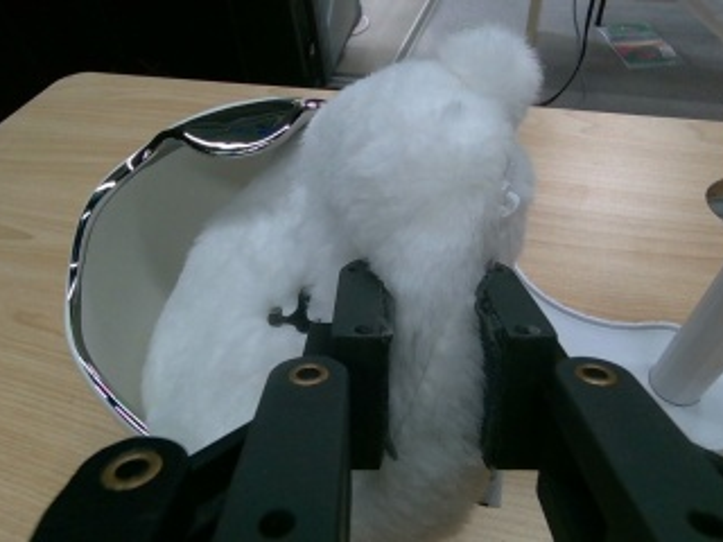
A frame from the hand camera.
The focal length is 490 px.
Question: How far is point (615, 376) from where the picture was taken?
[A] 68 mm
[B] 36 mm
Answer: [A]

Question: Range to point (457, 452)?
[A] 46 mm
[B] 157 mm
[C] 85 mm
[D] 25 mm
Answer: [C]

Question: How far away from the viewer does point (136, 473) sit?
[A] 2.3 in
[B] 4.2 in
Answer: [A]

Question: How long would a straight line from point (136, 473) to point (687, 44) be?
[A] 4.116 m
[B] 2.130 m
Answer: [B]

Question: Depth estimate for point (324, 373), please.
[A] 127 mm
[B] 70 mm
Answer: [B]

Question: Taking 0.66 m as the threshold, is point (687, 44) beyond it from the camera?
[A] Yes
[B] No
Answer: [A]

